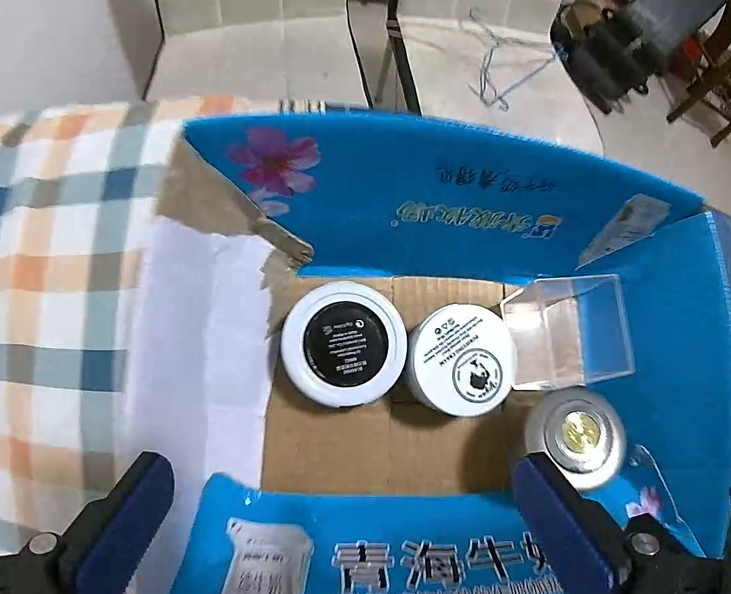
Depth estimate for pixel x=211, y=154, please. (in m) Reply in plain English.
About 0.186 meters from the camera.
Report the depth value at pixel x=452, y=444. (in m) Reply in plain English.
Close to 0.257 meters.
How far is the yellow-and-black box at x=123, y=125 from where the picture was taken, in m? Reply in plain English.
This image doesn't seem to have a yellow-and-black box in it.
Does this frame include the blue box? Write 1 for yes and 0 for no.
1
